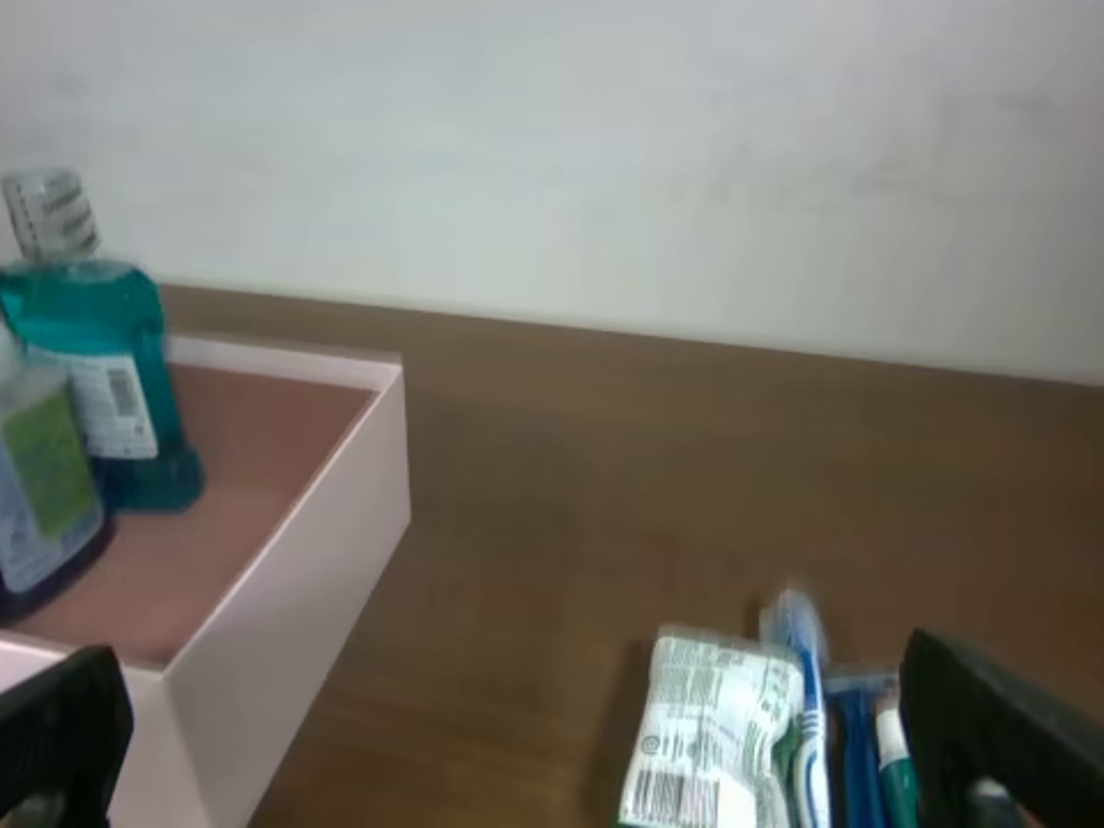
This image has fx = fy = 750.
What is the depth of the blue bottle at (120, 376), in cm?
35.0
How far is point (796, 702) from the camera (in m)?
0.266
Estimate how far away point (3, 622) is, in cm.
32.3
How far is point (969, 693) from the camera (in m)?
0.075
